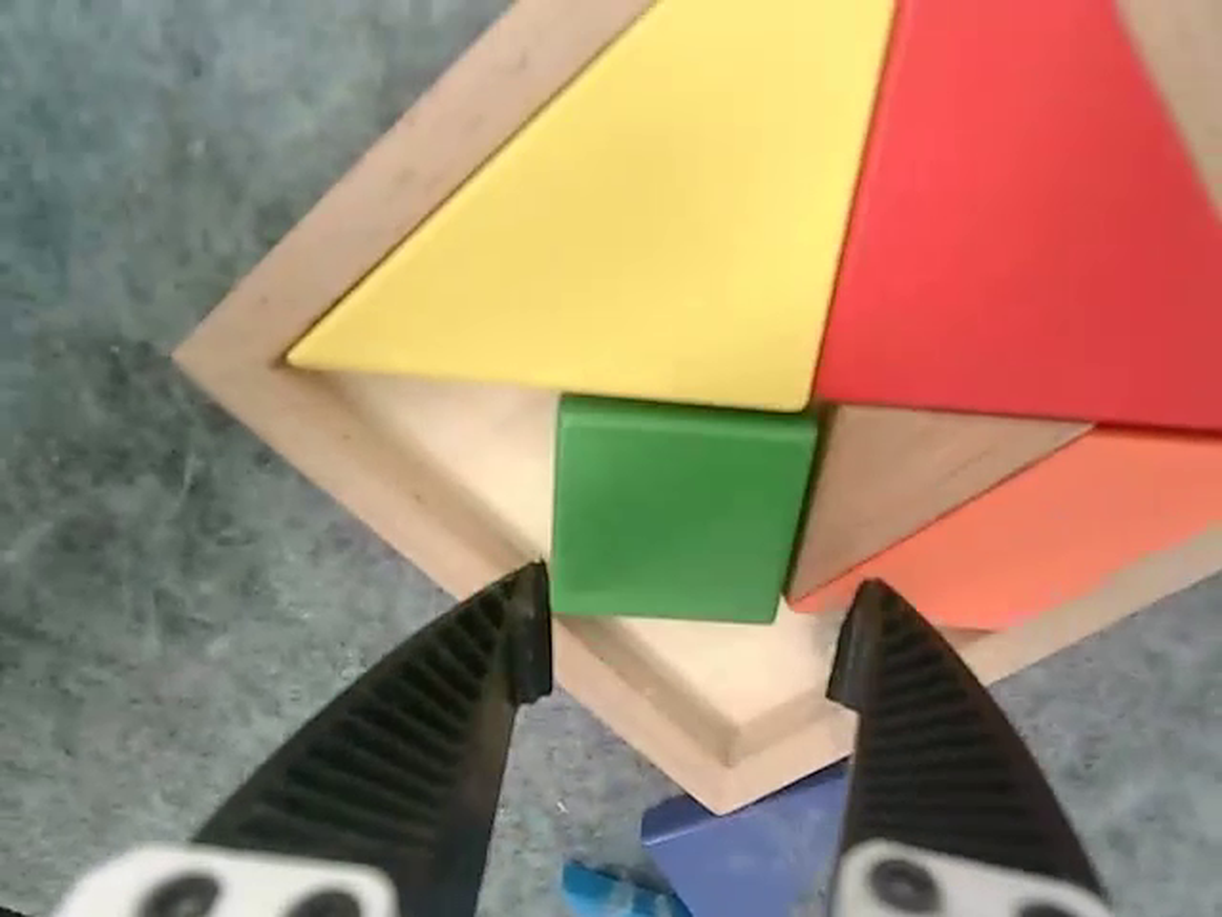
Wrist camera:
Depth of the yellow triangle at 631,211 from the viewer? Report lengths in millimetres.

103 millimetres

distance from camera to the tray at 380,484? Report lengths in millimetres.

123 millimetres

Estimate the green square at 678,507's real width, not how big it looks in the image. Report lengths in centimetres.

4 centimetres

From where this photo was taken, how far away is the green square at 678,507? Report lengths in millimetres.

121 millimetres

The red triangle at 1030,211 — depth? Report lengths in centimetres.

10 centimetres

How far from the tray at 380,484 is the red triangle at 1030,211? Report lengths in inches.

4 inches

